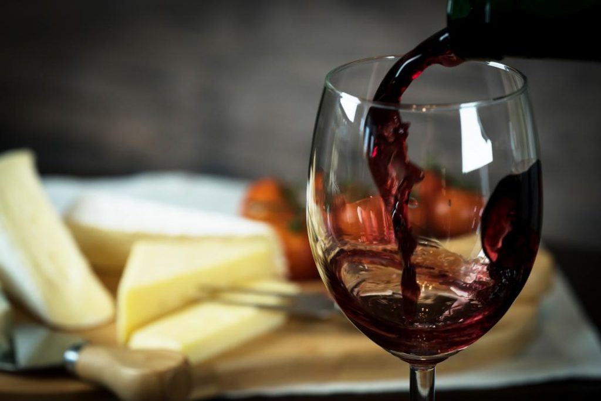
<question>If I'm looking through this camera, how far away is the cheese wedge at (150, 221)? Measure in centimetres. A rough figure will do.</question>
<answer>58 cm.</answer>
